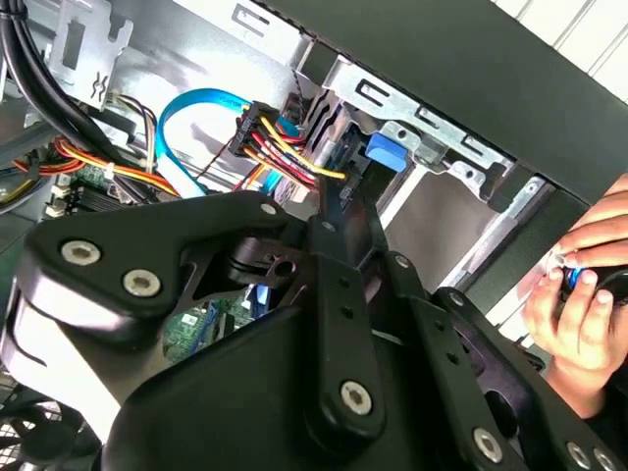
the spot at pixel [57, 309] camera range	66mm
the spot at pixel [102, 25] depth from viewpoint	216mm
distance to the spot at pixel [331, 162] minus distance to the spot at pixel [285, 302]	62mm
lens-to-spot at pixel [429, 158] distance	167mm
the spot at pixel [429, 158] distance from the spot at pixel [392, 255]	62mm
